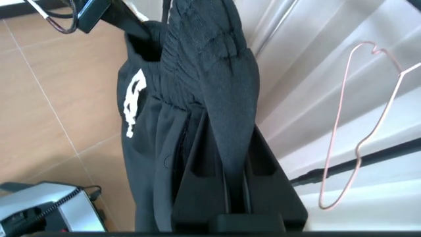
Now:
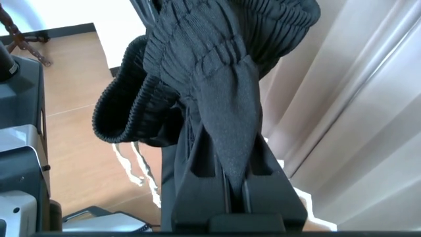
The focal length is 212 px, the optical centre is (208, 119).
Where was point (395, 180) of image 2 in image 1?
[288, 117]
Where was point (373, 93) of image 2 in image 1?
[276, 48]
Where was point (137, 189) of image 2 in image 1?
[61, 153]
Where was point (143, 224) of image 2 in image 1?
[74, 188]
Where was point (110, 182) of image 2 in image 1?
[23, 153]
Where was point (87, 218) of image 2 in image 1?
[1, 197]
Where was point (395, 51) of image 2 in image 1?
[292, 12]
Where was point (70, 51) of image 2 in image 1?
out of view
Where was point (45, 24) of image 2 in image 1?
out of view
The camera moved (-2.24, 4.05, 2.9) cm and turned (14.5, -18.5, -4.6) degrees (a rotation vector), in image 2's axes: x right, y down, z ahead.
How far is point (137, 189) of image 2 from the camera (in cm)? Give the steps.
Match in image 1: (61, 153)
Lens distortion: small
With the camera's turn undone = (61, 153) rotated by (-14.5, 18.5, 4.6) degrees = (137, 193)
Parallax in y = 193 - 189 = 4 px, too small to triangulate
Depth ~ 120.9 cm
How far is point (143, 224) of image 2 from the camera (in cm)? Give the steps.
Match in image 1: (74, 188)
Lens distortion: small
With the camera's turn undone = (74, 188) rotated by (-14.5, 18.5, 4.6) degrees = (141, 230)
Parallax in y = 230 - 224 = 6 px, too small to triangulate
Depth ~ 86.6 cm
